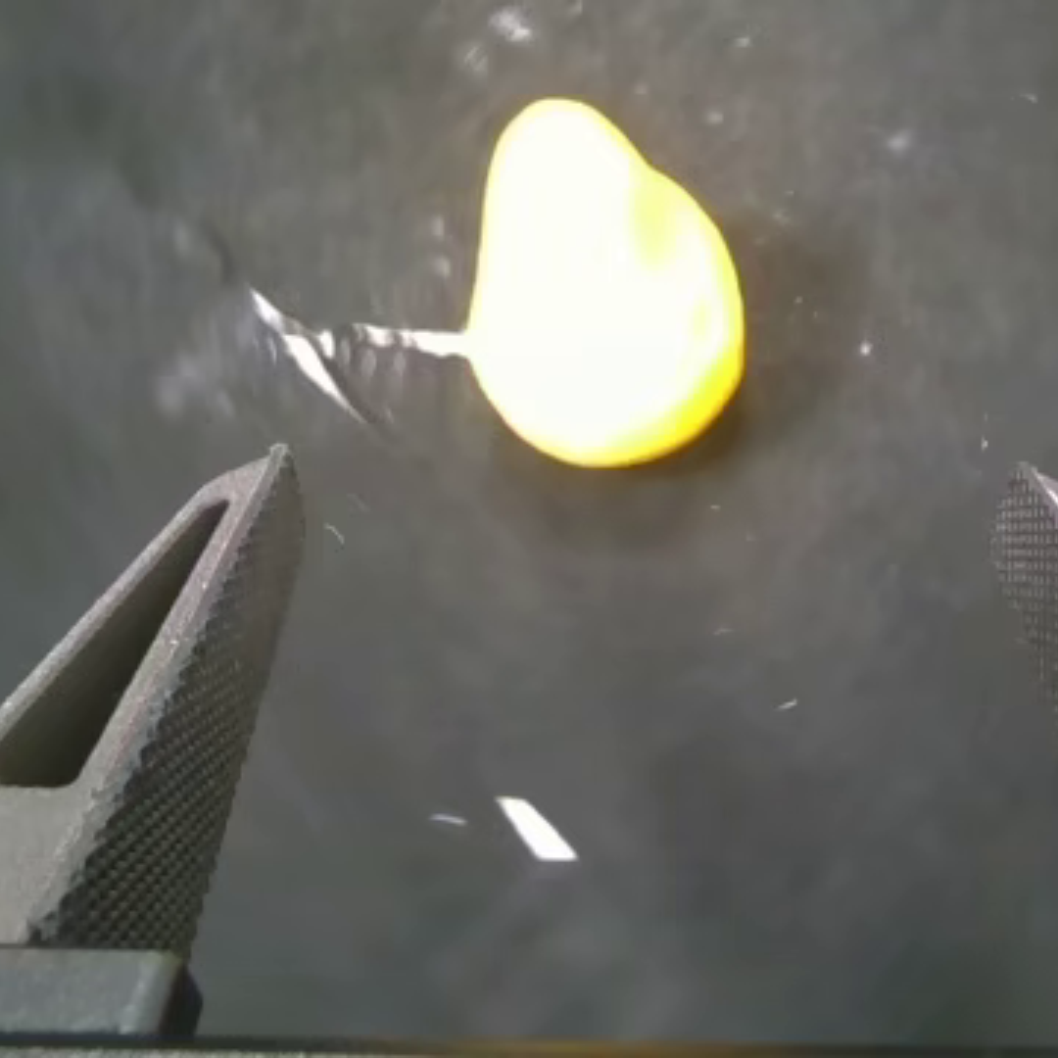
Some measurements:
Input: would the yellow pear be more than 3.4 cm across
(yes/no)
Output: Yes
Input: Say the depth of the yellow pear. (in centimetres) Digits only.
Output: 20.9
